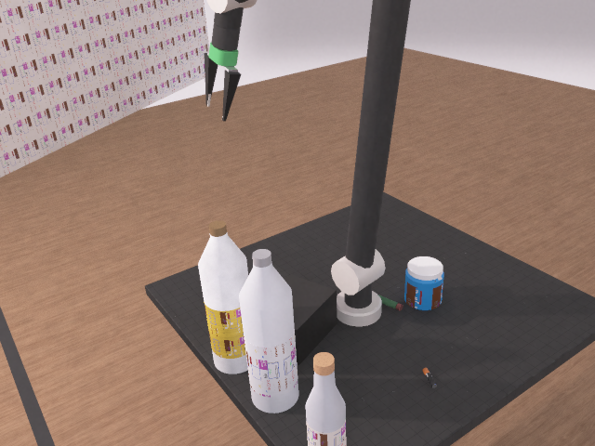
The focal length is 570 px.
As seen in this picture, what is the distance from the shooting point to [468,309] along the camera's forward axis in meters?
1.250

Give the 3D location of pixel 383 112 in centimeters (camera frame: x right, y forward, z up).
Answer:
(14.6, 97.1, 18.7)

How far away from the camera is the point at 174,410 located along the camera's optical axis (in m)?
2.124

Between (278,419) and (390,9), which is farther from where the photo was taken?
(278,419)

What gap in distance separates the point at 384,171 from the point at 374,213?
0.289 ft

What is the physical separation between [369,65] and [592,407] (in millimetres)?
1707

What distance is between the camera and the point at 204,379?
7.392ft

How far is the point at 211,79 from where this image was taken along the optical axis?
4.457 ft

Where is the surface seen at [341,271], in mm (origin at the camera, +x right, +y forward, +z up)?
(91, 1178, -101)

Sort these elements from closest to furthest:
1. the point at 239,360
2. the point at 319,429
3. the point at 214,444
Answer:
the point at 319,429, the point at 239,360, the point at 214,444

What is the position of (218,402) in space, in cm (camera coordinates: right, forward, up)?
(-29.8, 214.5, -67.4)

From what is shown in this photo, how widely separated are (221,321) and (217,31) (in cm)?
62.9

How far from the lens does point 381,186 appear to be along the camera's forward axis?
1.062 metres

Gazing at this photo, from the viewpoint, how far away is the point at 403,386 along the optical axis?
1.066 metres

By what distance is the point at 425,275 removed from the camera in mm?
1207

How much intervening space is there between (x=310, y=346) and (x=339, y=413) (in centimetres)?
31.8

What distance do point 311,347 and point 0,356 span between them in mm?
1845

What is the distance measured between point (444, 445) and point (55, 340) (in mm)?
2024

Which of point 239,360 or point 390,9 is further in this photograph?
point 239,360

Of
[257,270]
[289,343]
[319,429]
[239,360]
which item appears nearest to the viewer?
[319,429]

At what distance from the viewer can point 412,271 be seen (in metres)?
1.222

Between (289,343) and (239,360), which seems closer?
(289,343)

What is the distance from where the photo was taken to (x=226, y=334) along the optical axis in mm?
1067
